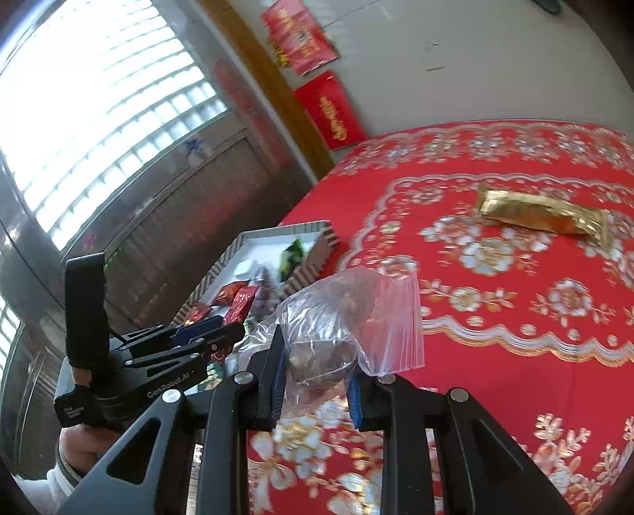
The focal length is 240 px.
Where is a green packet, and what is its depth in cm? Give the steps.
Pixel: (293, 254)
Edges: (279, 273), (301, 244)
Span in the image = sqrt((301 - 279)^2 + (273 - 244)^2) = 36 px
True span: about 5.0 cm
Distance from the camera = focal length * true span / span in the image = 240 * 5.0 / 36 = 33.3 cm
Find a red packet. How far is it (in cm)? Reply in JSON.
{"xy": [322, 95], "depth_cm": 62.5}
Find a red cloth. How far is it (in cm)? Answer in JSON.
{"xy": [494, 338], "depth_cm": 15.1}
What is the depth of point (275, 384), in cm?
7.9
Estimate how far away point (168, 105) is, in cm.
45.5
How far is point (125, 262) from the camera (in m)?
0.45
